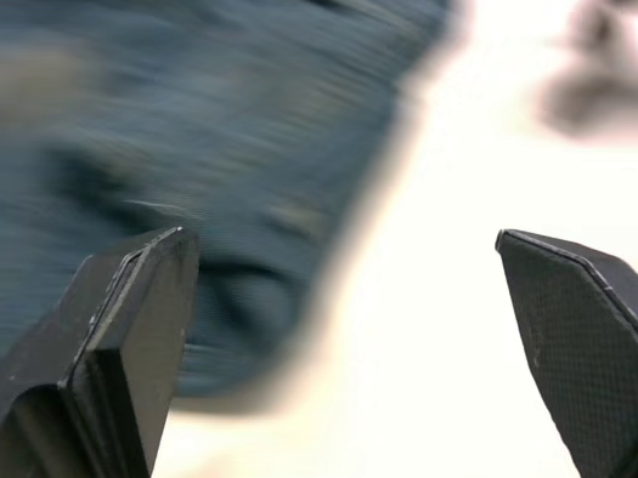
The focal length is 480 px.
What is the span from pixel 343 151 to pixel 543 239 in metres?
0.16

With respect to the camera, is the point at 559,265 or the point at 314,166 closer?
the point at 559,265

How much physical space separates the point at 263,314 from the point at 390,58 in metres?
0.22

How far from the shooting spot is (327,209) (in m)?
0.20

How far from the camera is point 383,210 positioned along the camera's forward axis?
0.22 metres

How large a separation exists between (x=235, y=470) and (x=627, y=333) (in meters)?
0.11

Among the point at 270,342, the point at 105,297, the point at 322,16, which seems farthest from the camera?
the point at 322,16

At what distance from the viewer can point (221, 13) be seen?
33.7 centimetres

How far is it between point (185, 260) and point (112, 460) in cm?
3.7

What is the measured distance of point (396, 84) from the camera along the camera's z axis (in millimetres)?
296

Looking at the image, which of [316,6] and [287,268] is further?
[316,6]

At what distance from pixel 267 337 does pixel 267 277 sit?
2.5 cm

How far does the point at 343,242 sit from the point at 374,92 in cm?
11.7

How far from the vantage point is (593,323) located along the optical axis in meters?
0.07

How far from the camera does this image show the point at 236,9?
0.34 m

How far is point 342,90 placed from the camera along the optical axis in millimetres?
281

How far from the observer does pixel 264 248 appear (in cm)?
18.0

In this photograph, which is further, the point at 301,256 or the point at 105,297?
the point at 301,256

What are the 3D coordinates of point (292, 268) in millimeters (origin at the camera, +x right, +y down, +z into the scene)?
(-10, 11, 175)

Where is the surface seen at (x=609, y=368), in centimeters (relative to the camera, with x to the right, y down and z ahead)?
(4.1, 1.8, 6.7)

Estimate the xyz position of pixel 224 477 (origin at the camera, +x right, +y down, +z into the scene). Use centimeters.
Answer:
(-2.7, 6.8, 13.3)

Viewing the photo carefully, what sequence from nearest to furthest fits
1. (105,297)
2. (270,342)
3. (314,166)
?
(105,297), (270,342), (314,166)

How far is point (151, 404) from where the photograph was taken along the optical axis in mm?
68
